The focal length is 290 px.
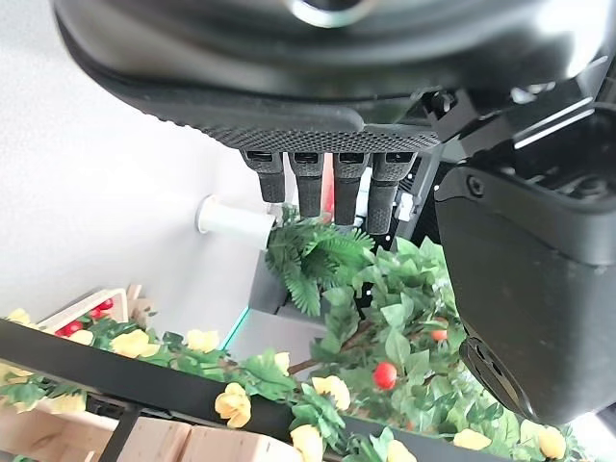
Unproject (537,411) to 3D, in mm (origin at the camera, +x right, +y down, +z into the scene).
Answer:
(63, 50, 87)

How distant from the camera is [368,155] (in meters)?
0.127

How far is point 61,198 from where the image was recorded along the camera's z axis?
0.884 metres

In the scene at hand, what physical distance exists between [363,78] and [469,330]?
0.091 meters

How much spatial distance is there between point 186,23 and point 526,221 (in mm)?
72

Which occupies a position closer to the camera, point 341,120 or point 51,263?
point 341,120

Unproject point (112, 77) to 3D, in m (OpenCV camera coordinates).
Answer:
(-0.040, -0.031, 0.057)

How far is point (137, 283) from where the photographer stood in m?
1.361

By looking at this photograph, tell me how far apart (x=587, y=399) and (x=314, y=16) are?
0.352 ft

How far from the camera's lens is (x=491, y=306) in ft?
0.282

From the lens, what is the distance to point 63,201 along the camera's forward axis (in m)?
0.895

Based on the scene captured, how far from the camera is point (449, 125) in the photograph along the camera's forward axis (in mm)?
64

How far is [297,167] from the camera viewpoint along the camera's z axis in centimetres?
14.2

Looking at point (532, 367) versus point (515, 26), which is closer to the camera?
point (515, 26)

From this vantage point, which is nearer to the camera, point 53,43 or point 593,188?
point 593,188

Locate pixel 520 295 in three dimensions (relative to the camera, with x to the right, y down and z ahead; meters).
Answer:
(0.049, 0.013, 0.073)

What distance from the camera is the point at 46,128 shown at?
79.4 cm

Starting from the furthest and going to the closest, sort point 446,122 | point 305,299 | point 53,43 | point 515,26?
point 305,299
point 53,43
point 446,122
point 515,26

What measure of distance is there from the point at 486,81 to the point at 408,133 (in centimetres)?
2.5

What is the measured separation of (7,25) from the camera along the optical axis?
2.080 feet

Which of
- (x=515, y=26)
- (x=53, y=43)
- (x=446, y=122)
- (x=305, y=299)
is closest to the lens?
(x=515, y=26)

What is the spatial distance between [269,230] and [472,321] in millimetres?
1614
